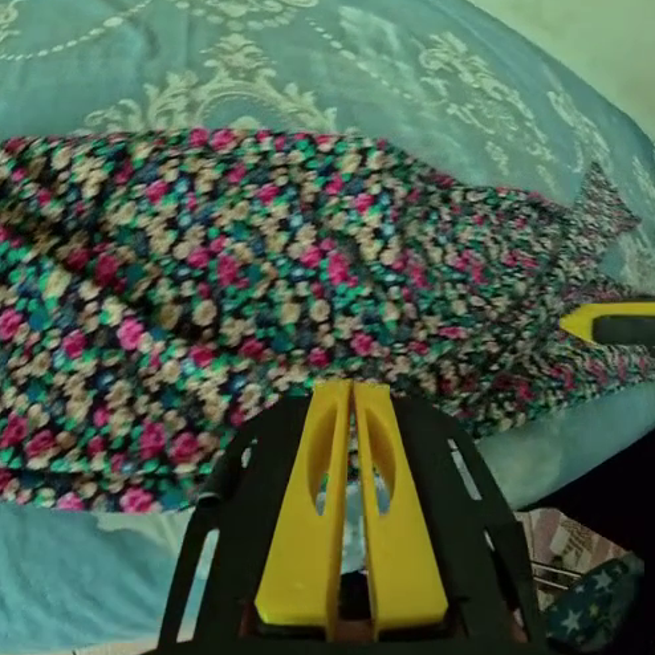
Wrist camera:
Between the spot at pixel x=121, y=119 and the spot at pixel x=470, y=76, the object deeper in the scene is the spot at pixel x=470, y=76.
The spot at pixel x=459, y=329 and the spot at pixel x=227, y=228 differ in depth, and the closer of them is the spot at pixel x=227, y=228.
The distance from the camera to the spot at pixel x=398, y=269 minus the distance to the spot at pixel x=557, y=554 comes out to -811 mm.
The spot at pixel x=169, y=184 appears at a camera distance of 282 mm.
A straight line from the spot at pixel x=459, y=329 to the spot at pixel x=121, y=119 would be 392 mm long.
